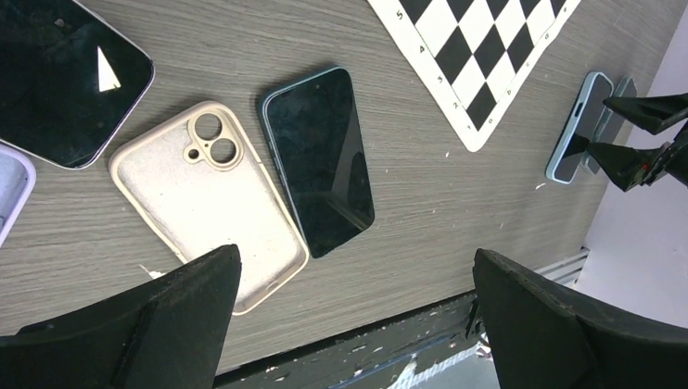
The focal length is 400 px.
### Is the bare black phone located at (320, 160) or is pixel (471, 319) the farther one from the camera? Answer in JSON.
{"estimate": "pixel (471, 319)"}

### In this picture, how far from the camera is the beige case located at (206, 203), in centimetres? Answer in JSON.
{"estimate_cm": 26.2}

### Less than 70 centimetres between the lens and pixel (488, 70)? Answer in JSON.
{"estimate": true}

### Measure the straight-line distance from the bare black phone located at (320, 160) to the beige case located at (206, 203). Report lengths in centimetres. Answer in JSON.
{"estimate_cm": 8.5}

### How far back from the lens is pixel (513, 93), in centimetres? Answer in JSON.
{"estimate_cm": 42.4}

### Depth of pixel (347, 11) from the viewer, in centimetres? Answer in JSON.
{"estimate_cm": 27.4}

